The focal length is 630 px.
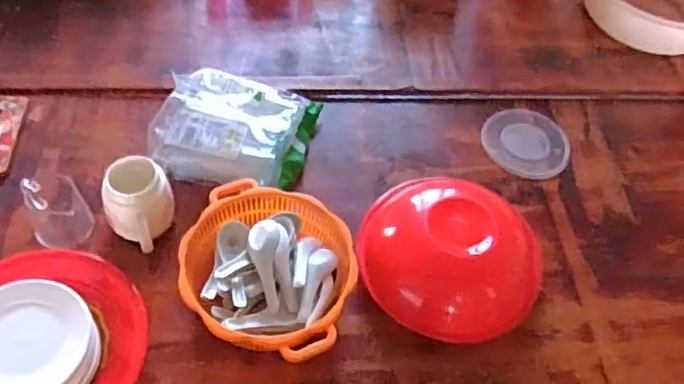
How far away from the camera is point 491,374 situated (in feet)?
2.643

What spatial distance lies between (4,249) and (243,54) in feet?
1.638

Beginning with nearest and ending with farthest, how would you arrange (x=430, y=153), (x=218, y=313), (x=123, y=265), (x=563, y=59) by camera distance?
(x=218, y=313)
(x=123, y=265)
(x=430, y=153)
(x=563, y=59)

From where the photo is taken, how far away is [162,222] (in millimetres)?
842

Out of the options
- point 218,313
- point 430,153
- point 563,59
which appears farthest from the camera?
point 563,59

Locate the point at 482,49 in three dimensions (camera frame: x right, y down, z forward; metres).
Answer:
(0.255, -0.258, 1.144)

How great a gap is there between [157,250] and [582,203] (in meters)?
0.634

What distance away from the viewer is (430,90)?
41.98 inches

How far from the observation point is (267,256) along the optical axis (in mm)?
787

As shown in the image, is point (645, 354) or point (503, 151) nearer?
point (645, 354)

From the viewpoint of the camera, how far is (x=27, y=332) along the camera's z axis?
0.714 meters

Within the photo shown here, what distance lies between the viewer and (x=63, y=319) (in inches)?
28.53

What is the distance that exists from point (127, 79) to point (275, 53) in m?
0.253

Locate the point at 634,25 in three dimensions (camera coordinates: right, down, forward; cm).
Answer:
(53.5, -30.4, 115.3)

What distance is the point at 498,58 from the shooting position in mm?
1132

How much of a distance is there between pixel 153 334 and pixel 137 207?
16.1 cm

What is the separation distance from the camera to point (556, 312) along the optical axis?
86.6 centimetres

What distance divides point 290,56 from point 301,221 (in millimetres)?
362

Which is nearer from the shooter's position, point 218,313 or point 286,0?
point 218,313

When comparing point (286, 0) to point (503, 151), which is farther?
point (286, 0)

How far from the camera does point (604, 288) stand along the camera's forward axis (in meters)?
0.878

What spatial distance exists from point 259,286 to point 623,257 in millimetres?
523

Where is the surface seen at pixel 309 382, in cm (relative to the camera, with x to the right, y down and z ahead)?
(-3.9, 23.0, 76.2)
